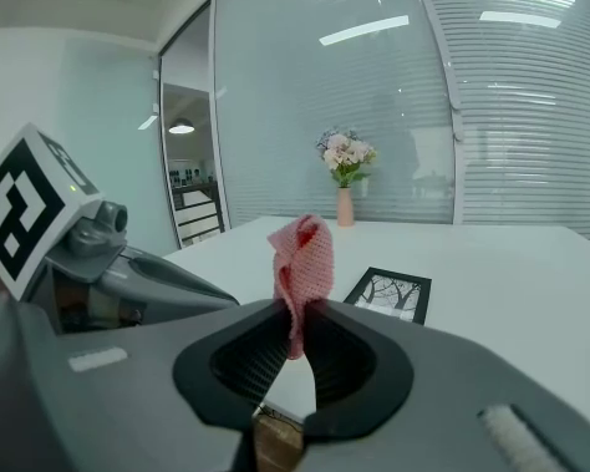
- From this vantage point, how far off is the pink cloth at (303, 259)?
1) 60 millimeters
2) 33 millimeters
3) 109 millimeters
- 3
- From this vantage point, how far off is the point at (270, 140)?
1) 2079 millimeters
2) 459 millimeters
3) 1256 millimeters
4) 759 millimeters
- 4
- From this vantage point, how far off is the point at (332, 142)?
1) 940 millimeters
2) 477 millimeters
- 2
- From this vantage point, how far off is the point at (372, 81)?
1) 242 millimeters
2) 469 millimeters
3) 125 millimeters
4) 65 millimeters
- 2
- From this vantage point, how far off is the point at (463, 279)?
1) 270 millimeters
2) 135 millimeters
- 1
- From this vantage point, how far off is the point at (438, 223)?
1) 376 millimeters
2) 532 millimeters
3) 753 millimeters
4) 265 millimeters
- 2
